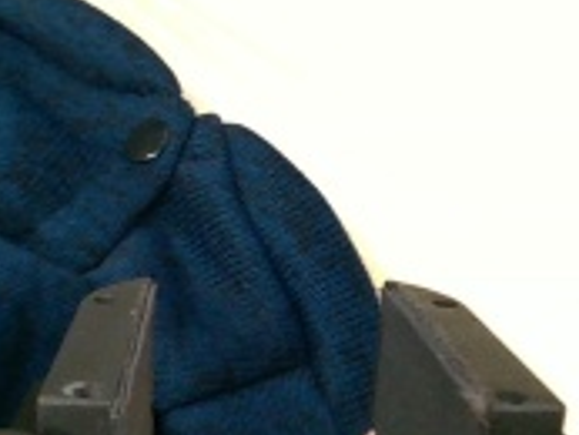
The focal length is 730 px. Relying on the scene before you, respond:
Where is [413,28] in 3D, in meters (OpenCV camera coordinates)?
(0.037, -0.057, 0.235)

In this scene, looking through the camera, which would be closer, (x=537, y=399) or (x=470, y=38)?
(x=537, y=399)

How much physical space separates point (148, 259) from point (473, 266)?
0.083 metres

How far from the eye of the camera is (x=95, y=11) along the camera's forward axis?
204mm

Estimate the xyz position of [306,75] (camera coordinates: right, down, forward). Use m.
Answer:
(0.004, -0.042, 0.224)

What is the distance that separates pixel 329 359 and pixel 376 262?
0.039m

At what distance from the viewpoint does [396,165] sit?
8.22 inches

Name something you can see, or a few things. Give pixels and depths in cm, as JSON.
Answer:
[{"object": "dark snap button", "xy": [148, 138], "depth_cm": 18.4}]

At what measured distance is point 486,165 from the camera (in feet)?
0.688

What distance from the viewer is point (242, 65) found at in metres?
0.226

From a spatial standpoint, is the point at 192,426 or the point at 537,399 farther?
the point at 192,426

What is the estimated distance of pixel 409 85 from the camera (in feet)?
0.734

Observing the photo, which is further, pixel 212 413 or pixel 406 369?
pixel 212 413

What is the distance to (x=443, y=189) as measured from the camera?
0.205 meters

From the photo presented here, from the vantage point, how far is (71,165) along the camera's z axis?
0.606 ft

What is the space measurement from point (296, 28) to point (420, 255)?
8.6cm

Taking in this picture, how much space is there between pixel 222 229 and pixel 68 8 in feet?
0.270

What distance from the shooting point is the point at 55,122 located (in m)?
0.191
